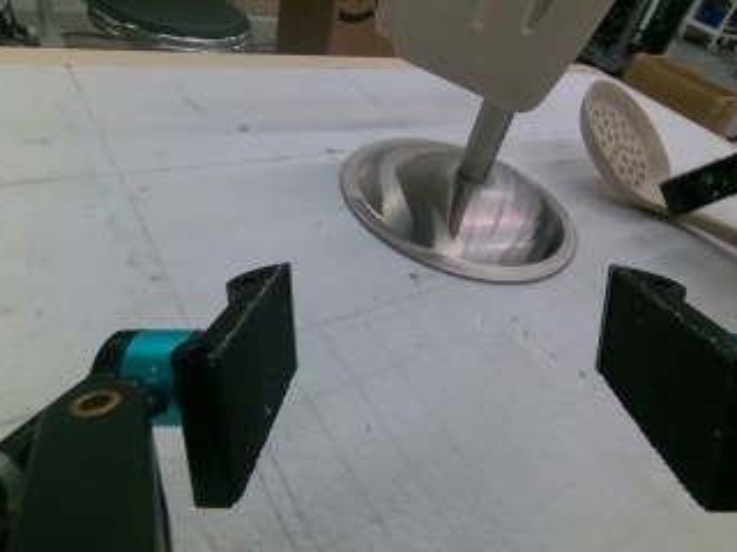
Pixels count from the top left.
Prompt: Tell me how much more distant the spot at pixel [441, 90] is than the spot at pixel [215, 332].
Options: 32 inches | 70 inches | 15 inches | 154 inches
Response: 15 inches

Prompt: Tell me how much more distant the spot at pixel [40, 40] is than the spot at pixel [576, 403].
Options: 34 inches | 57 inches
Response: 57 inches

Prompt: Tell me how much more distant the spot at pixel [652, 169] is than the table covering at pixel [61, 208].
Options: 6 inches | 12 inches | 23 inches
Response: 6 inches

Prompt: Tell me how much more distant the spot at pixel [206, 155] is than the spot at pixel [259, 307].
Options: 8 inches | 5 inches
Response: 8 inches

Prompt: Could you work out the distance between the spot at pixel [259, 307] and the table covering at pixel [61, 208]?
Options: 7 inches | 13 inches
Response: 7 inches

